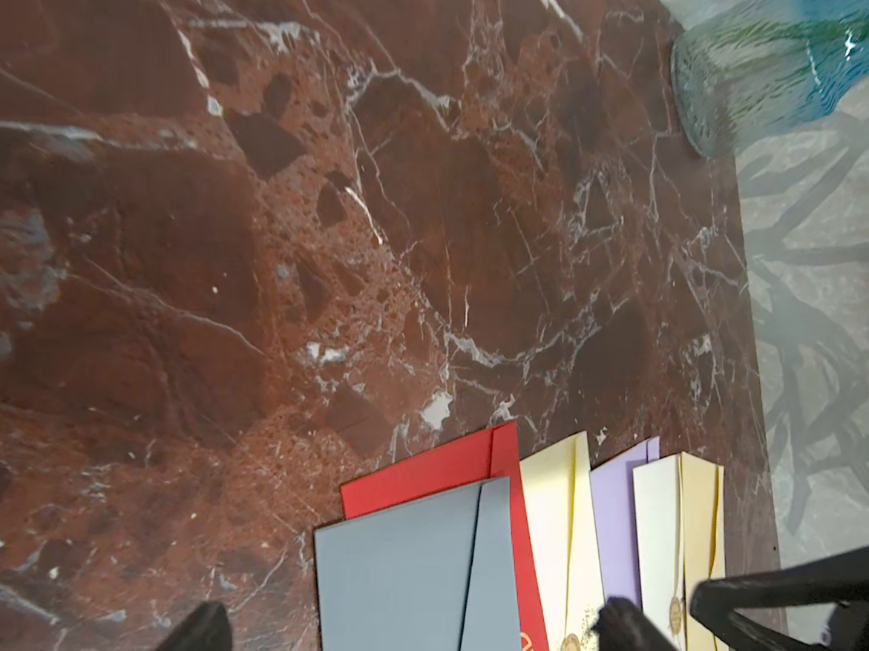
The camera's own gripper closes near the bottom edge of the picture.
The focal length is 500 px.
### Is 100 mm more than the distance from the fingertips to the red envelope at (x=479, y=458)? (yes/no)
no

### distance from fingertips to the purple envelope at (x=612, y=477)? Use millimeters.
approximately 284 mm

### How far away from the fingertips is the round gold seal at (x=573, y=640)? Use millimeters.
approximately 246 mm

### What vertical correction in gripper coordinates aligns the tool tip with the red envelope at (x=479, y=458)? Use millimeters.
75 mm down

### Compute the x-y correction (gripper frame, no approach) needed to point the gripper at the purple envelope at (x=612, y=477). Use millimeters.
136 mm right, then 143 mm down

